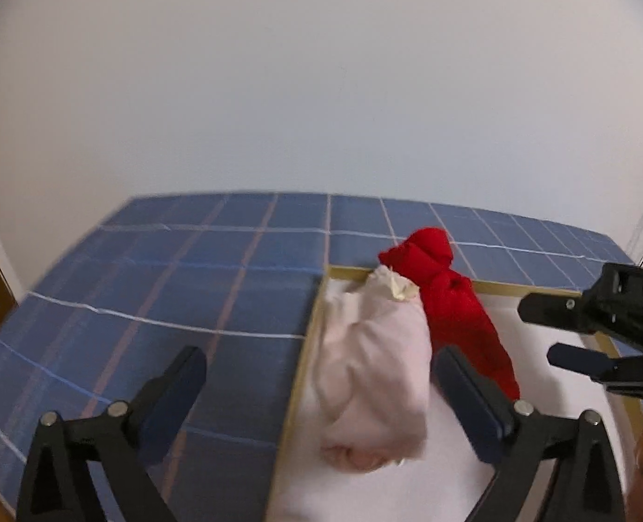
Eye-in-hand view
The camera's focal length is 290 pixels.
(1) I want to know how far pixel (556, 182) is from the camera.
Solution: 44.1 centimeters
(2) If you measured straight from pixel (112, 263) to pixel (556, 182) with a ruler, what would you get?
Solution: 78.5 centimeters
(3) I want to know how far pixel (246, 174) is from pixel (173, 286).
Solution: 27.8 centimeters
(4) depth from camera for pixel (112, 263)
Solution: 28.2 centimeters
(5) Is pixel (173, 286) more than 32 centimeters from where the picture was taken? (yes/no)
Solution: no
(6) need distance pixel (294, 188) to pixel (388, 48)
Solution: 28.8 centimeters
